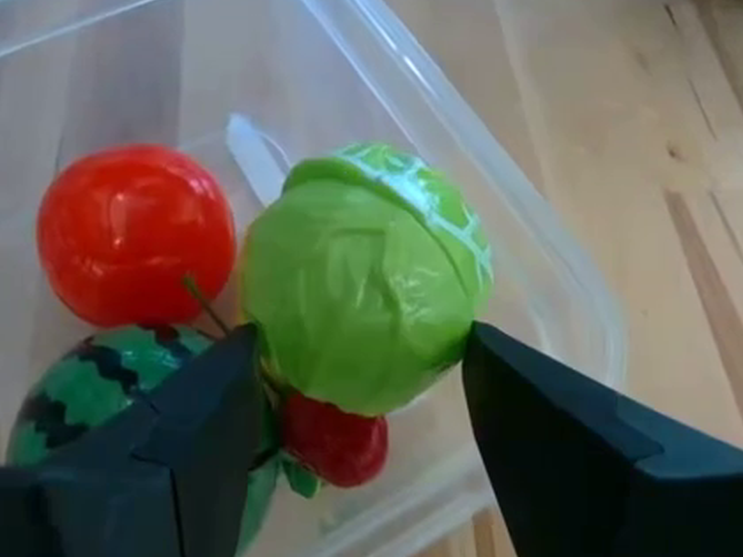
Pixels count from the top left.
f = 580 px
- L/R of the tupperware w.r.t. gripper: left
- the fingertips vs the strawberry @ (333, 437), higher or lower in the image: higher
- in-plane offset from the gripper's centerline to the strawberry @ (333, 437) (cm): left by 0.6, down by 2.5
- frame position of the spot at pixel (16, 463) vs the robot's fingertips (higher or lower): lower
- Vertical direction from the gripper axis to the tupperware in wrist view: up
